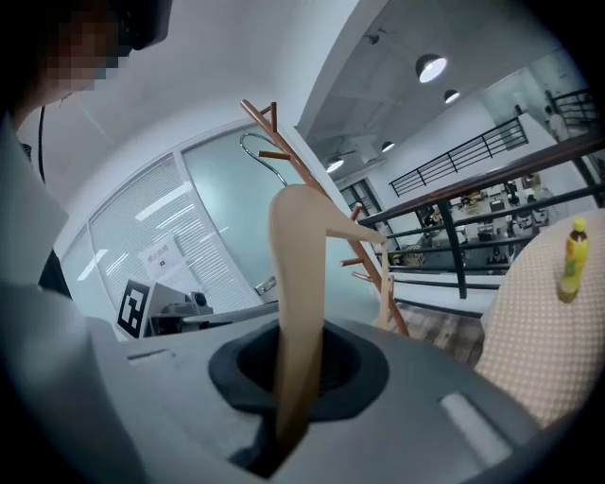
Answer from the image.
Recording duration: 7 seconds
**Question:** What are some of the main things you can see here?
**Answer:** Hanger, coat rack, railings, bottle, ceiling lamps

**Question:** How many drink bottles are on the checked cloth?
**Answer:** There is one bottle on the checked cloth.

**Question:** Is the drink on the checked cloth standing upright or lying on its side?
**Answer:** Standing upright

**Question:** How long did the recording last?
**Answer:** The recording lasted 7 seconds.

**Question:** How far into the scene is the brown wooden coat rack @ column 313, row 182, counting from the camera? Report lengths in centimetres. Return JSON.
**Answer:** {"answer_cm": 39.2}

